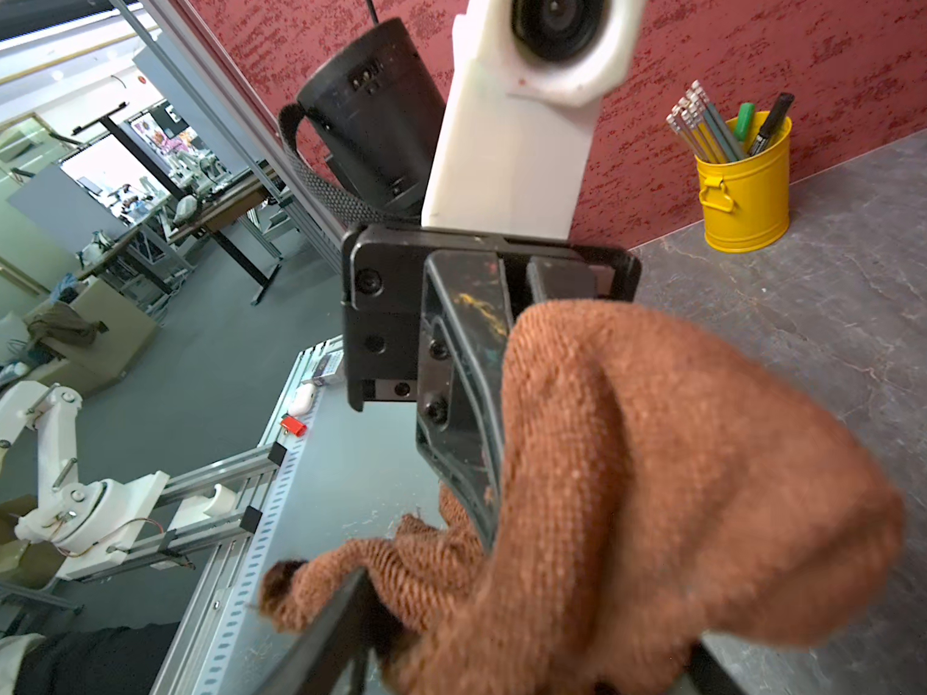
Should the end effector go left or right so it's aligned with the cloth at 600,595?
right
